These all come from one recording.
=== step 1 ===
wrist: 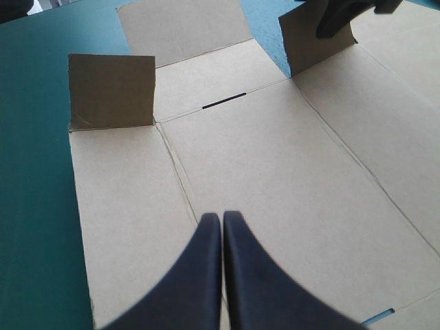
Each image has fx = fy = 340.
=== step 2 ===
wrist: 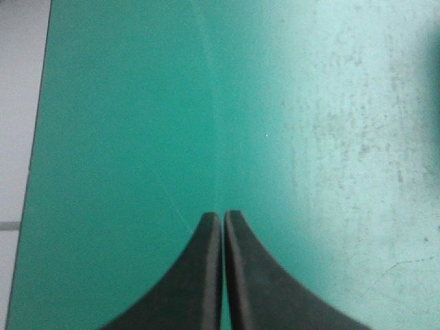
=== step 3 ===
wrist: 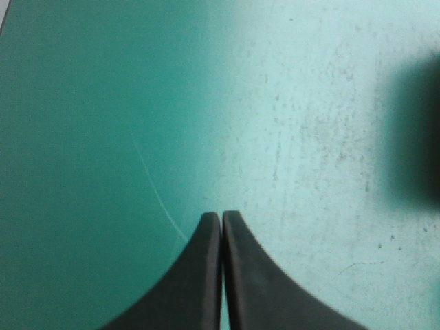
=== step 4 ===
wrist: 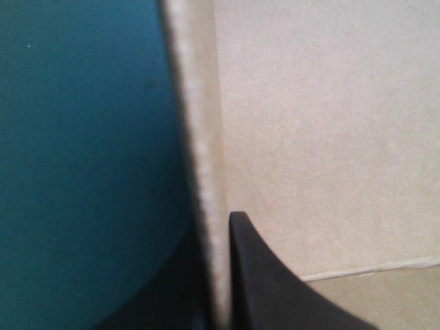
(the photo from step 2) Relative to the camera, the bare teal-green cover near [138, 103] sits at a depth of 13.5 in.
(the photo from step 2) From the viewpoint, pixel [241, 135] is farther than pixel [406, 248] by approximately 2.1 in.
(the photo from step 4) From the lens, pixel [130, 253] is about 9.3 in away.
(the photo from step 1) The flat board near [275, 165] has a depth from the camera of 14.0 in.
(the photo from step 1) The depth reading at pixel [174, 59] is 19.2 in.
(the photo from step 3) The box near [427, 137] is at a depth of 12.3 in.
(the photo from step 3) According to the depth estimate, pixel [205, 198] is 11.5 in from the camera.
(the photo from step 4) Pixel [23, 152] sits 9.0 in from the camera.
